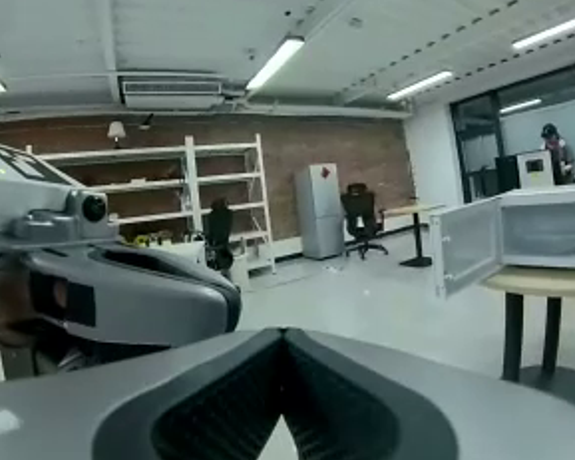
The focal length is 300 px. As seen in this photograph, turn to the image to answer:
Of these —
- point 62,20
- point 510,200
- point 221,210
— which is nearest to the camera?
point 510,200

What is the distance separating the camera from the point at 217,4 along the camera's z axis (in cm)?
243.0

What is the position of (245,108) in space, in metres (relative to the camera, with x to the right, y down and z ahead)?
(-0.742, -2.100, 4.925)

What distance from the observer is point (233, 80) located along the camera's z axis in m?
4.356

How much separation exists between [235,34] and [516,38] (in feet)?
12.087

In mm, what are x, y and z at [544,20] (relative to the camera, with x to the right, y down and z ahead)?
(3142, -2422, 2398)

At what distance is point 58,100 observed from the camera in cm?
378.3

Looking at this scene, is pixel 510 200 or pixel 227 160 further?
pixel 227 160

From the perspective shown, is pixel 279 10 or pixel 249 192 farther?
pixel 249 192

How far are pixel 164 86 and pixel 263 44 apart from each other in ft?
5.189

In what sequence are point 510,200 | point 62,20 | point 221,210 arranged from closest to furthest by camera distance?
point 510,200 < point 62,20 < point 221,210

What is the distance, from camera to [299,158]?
5714 mm

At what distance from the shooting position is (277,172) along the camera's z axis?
18.216 ft

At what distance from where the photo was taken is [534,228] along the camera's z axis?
95.4cm

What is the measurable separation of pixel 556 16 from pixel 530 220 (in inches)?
140.05

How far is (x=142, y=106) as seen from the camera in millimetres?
4240

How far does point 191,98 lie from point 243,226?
2.270 meters

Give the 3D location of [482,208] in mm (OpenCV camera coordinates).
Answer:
(703, -63, 968)

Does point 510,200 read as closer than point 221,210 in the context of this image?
Yes

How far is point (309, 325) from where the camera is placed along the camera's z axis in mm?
3085

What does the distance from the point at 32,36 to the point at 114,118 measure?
6.890 feet

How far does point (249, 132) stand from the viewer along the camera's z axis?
527.7 cm

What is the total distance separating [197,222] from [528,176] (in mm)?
4514
